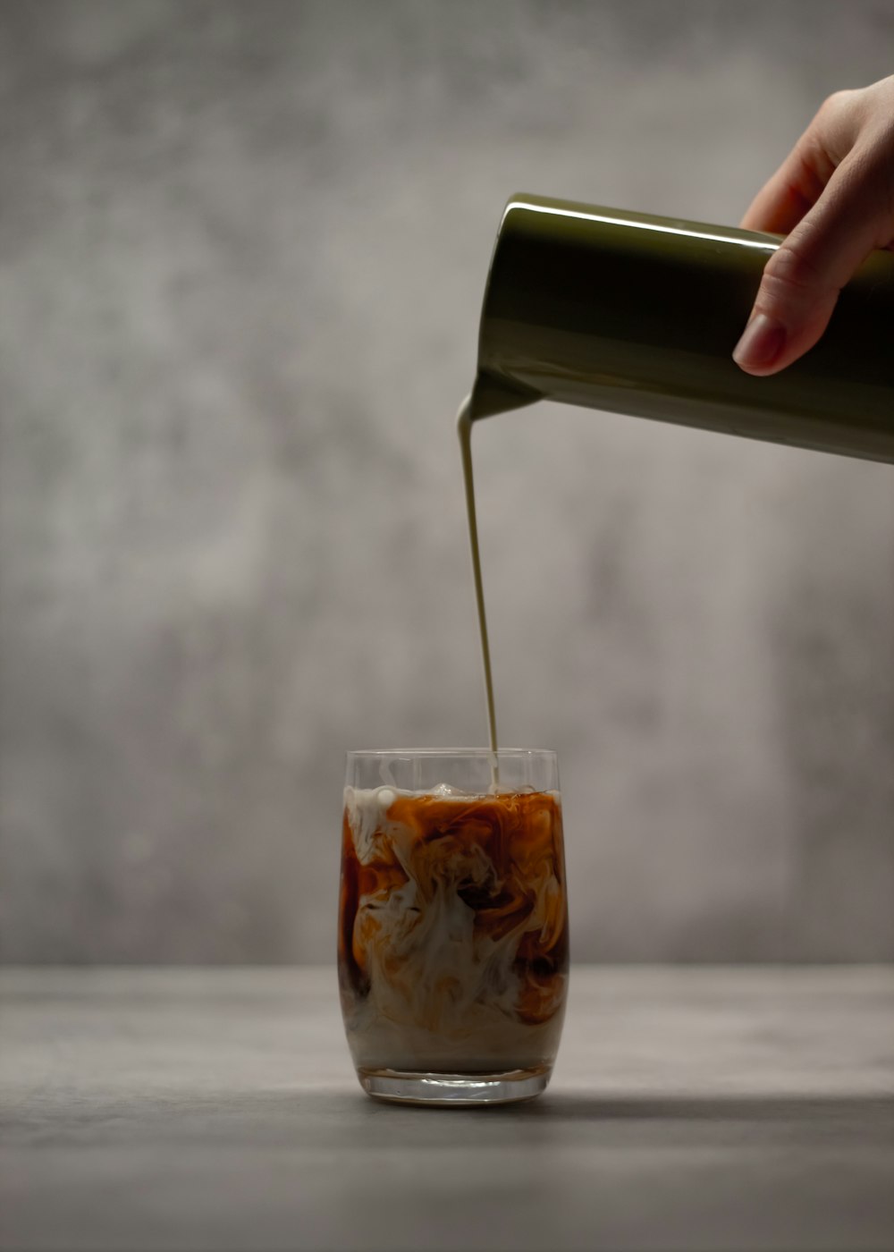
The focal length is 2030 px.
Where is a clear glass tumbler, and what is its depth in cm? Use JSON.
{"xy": [453, 924], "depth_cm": 60.2}
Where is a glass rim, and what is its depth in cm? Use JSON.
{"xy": [451, 753], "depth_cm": 62.1}
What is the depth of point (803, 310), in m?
0.612
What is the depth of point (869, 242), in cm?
62.7
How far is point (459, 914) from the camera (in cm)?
60.2
